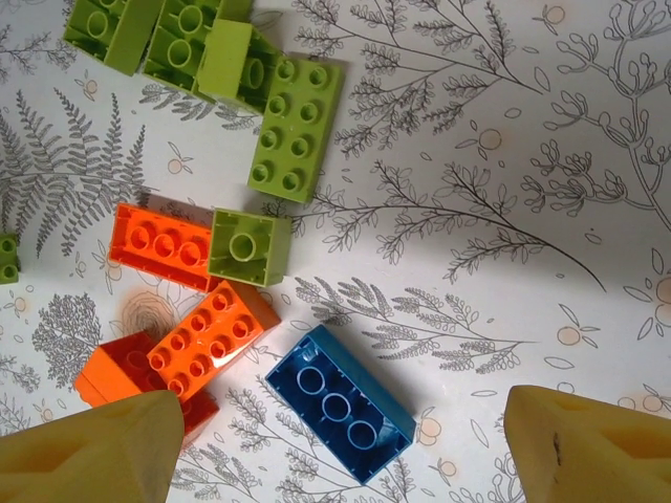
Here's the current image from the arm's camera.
1. Please report the left/right offset of the long green brick @ (296, 128) from the gripper. Report lengths in cm.
2.0 centimetres to the left to line up with the long green brick @ (296, 128).
2. Tell me the sideways offset of the square green brick @ (249, 246) relative to the end effector. Report lengths in cm.
Looks like 4.2 centimetres to the left.
3. 19 centimetres forward along the gripper axis — would that still leave it short of the square green brick @ (249, 246)?
no
4. In gripper-forward terms, how far away is the long green brick @ (296, 128) from the tips (cm)?
That'd be 12.6 centimetres.
